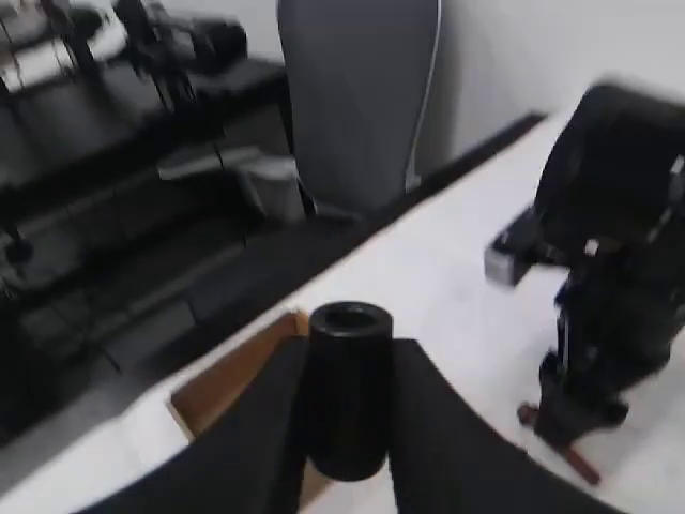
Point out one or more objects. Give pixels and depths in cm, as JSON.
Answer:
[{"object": "black sleeve", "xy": [348, 411], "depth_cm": 10.3}]

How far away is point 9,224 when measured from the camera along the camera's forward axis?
45.78 inches

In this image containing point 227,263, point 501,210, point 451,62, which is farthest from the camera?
point 227,263

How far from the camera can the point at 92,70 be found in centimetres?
189.2

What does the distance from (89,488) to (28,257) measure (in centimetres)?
222.4

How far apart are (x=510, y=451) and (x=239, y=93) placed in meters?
1.393

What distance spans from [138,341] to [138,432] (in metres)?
1.381

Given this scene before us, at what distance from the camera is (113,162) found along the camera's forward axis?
1.243 metres

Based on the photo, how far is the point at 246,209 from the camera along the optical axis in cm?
233.8

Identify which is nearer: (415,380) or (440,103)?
(415,380)

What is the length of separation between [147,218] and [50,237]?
0.499 metres

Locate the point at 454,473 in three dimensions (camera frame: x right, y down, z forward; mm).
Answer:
(14, 30, 68)

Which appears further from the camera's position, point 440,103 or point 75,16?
point 75,16

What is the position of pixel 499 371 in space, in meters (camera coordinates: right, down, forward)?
(0.145, 0.127, 0.493)

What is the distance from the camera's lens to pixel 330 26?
1.100m

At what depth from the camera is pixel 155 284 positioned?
205.3 centimetres

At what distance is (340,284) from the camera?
0.645m

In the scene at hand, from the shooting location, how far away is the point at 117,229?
233.9 centimetres
